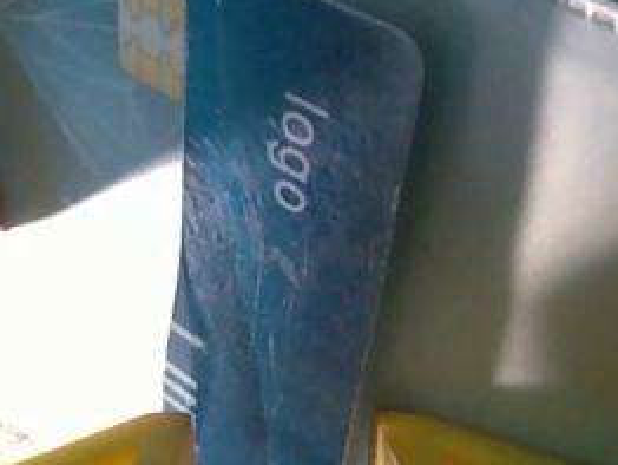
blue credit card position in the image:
(288, 178)
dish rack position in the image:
no dish rack in this image
